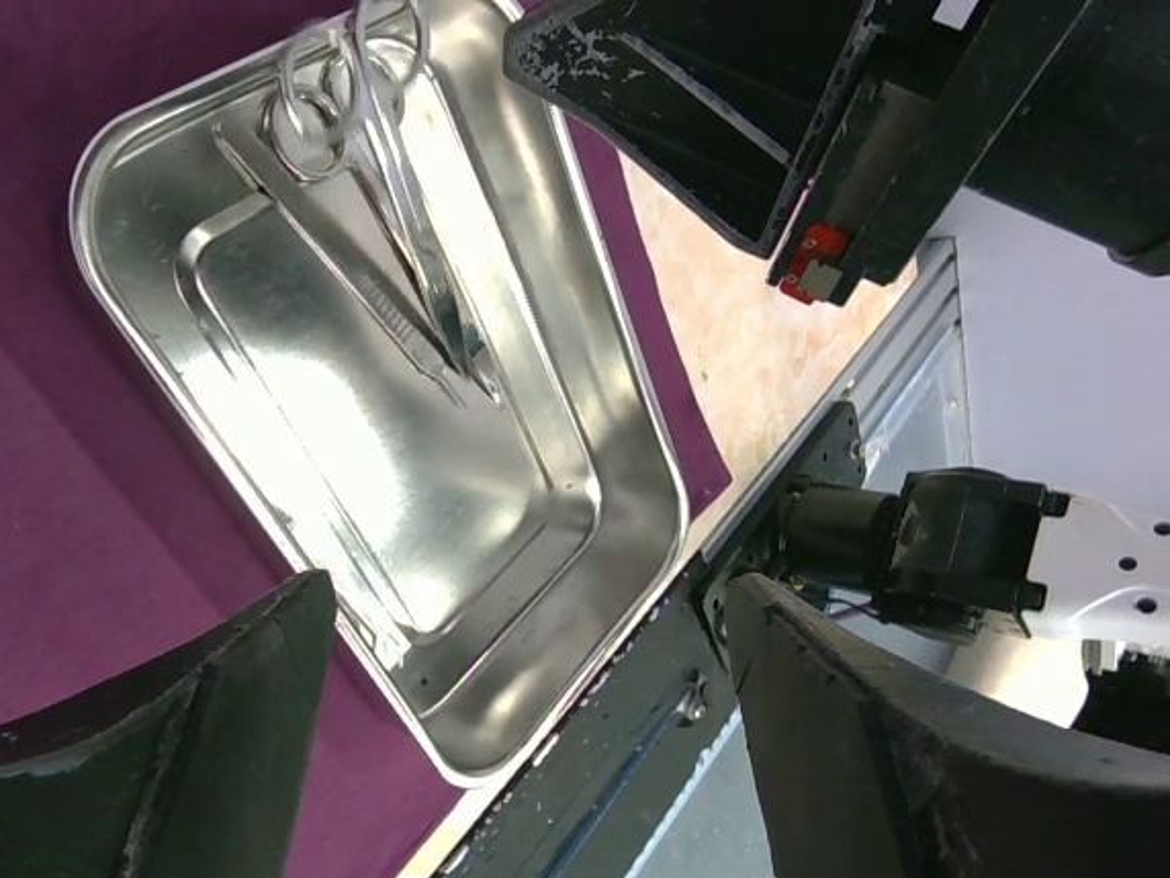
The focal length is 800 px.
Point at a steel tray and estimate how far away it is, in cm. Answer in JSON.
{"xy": [496, 541], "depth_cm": 33.6}
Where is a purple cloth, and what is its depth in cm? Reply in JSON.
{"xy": [35, 486], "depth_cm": 21.3}
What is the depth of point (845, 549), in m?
0.46
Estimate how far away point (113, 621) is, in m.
0.23
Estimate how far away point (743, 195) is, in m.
0.17
